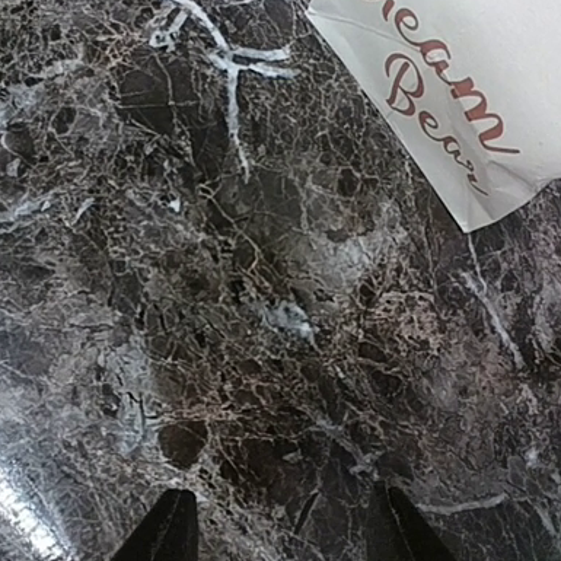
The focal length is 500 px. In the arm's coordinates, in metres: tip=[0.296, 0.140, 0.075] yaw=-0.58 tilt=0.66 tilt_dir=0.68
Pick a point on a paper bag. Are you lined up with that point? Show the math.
Paper bag: pixel (538, 45)
Where the gripper would land if lowered straight down: (237, 451)
Error right in the image ≈ 0.058 m
Error up in the image ≈ 0.103 m
Image right, in the arm's axes = (cos(yaw), sin(yaw)) = (cos(-0.58), sin(-0.58)) = (0.836, -0.548)
Image up, in the arm's axes = (-sin(yaw), cos(yaw)) = (0.548, 0.836)
Move = error right · image right + error up · image up = 0.058 · (0.836, -0.548) + 0.103 · (0.548, 0.836) = (0.105, 0.054) m
Goal = tip + move = (0.296, 0.140) + (0.105, 0.054) = (0.401, 0.194) m
Length of the move = √(0.105² + 0.054²) = 0.118 m
Lined up (within 0.02 m)? 0.118 ≥ 0.02, so no
